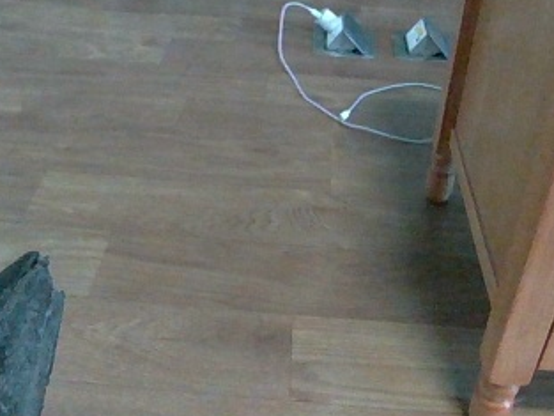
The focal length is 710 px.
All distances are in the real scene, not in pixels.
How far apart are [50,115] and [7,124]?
0.066 m

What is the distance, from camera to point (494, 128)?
27.11 inches

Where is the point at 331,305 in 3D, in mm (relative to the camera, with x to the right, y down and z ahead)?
(64, 113, 847)

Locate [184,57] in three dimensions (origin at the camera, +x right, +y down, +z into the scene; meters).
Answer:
(-0.171, -0.280, 1.294)

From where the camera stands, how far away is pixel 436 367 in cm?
78.0

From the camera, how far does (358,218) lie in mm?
971

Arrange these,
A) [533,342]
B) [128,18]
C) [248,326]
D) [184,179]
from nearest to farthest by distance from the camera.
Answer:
[533,342] → [248,326] → [184,179] → [128,18]

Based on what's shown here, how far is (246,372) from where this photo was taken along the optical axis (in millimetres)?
767

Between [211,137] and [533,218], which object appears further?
[211,137]

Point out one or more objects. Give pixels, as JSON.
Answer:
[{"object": "white cable", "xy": [300, 89]}]

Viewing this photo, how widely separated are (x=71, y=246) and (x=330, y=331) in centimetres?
34.7

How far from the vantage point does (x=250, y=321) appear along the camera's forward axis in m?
0.823

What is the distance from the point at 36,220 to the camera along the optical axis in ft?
3.093

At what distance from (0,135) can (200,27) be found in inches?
19.25

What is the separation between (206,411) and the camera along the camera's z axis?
72.9 centimetres

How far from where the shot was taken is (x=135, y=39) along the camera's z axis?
134.2 cm

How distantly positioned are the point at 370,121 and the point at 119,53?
49.1 centimetres

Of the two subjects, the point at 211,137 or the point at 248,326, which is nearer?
the point at 248,326
